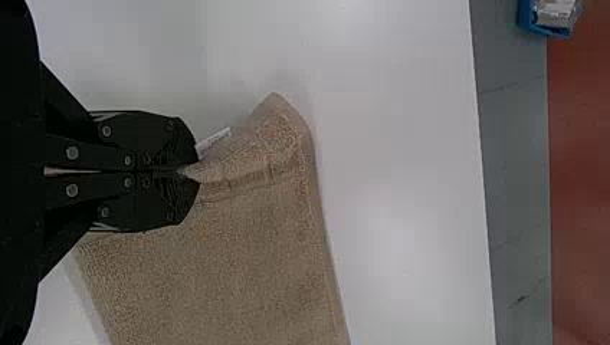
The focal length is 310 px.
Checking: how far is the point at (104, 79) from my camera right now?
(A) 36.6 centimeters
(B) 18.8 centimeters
(B) 18.8 centimeters
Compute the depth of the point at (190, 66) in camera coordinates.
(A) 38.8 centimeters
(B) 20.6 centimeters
(B) 20.6 centimeters
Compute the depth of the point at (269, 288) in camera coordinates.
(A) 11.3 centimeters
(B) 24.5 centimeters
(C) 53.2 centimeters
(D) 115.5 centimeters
(B) 24.5 centimeters
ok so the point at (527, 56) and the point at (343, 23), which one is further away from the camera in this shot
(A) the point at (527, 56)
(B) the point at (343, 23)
(A) the point at (527, 56)
